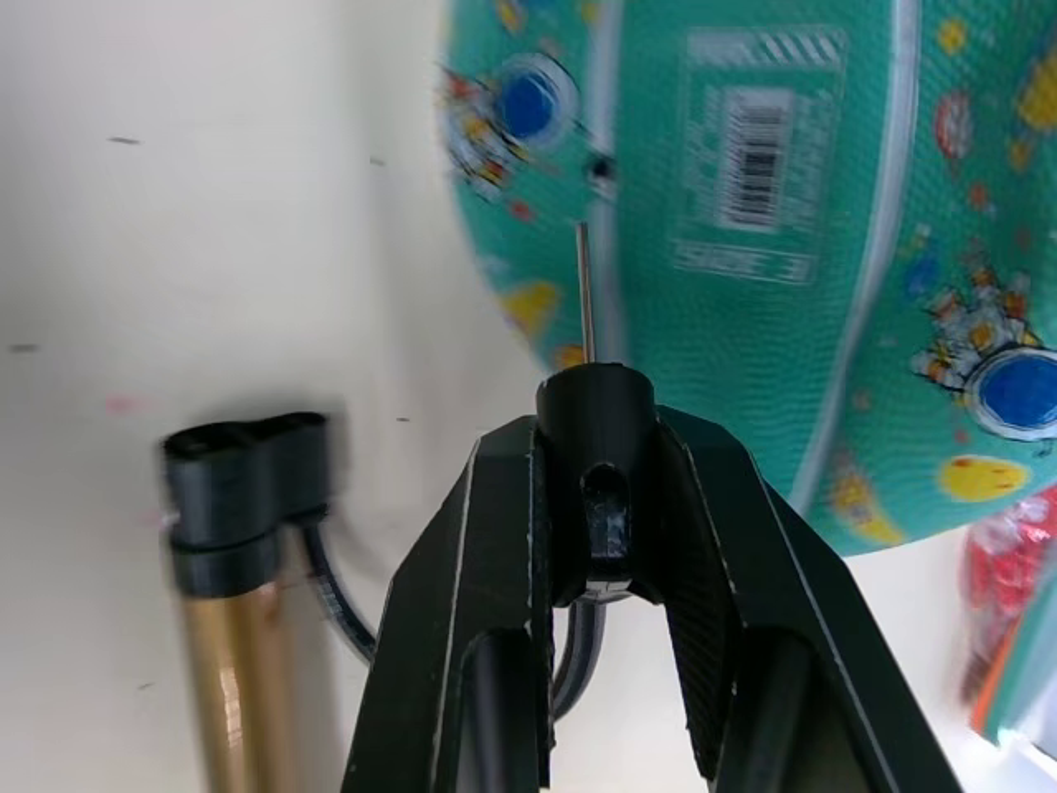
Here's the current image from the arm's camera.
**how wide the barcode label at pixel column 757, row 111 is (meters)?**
Looks like 0.011m.

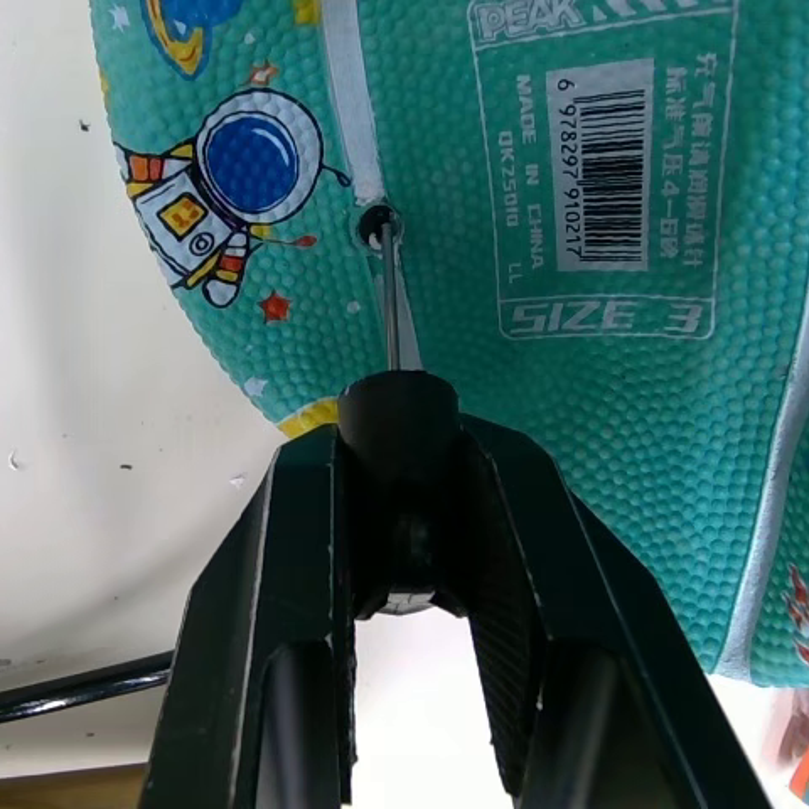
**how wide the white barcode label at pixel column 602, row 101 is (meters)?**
Looks like 0.013m.

